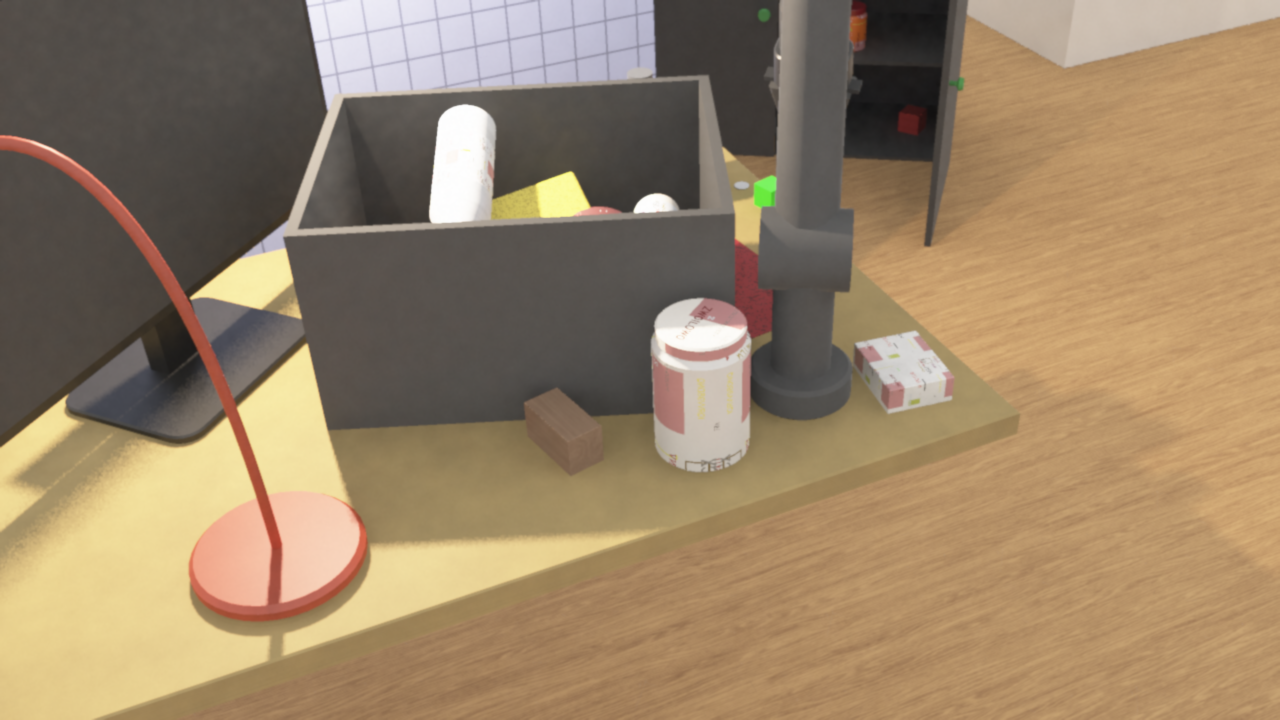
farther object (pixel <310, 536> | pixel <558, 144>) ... Pixel <558, 144>.
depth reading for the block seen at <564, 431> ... 1.194 meters.
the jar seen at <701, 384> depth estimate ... 1.138 meters.
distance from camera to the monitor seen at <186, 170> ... 1.290 meters.
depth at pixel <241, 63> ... 1.332 meters.
